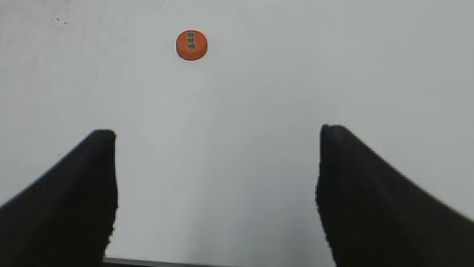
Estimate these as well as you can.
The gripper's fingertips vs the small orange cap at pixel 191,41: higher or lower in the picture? lower
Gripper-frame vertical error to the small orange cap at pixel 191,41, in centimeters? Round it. down: 7
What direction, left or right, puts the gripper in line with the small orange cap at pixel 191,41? left
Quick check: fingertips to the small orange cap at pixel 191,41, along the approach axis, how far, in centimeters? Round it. 28
